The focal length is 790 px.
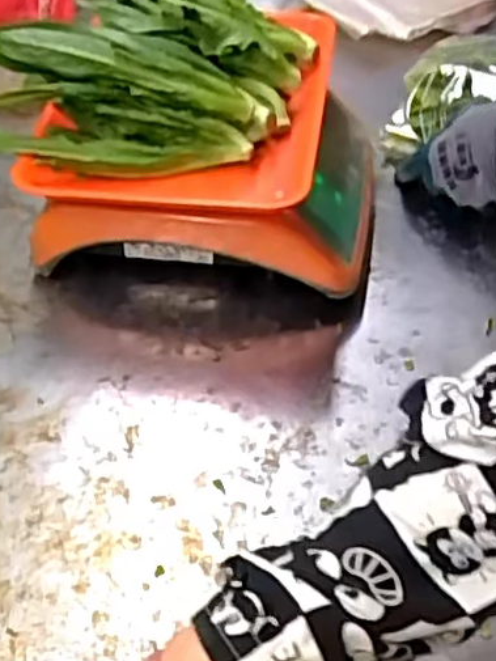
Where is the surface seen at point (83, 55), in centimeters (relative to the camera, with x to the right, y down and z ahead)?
(-12.3, -20.1, 60.8)

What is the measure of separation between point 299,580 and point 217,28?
466mm

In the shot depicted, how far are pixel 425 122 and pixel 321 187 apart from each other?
15.0cm

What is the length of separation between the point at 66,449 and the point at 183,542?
12.3cm

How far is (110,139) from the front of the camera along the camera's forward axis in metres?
0.636

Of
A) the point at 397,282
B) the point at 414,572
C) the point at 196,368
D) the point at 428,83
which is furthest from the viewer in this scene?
the point at 428,83

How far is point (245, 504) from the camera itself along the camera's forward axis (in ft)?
1.841

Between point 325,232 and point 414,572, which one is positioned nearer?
point 414,572

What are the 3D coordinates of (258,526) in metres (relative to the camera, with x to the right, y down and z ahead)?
(0.008, 0.139, 0.548)

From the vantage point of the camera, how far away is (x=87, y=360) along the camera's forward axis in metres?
0.649

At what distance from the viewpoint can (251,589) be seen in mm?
370

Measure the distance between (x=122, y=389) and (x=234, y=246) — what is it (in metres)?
0.149

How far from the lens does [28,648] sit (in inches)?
18.90

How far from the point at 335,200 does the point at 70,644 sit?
43.6 cm

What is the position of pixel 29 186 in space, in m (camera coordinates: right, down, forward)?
(-0.168, -0.109, 0.614)

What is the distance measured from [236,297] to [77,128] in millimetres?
193

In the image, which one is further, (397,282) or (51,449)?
(397,282)

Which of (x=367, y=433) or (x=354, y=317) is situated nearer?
(x=367, y=433)

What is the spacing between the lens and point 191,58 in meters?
0.632

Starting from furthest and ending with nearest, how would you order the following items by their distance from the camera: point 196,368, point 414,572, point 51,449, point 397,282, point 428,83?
1. point 428,83
2. point 397,282
3. point 196,368
4. point 51,449
5. point 414,572

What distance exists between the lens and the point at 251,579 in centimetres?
37.1

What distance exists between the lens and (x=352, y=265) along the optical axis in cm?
68.3

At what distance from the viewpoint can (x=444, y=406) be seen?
37.9 centimetres
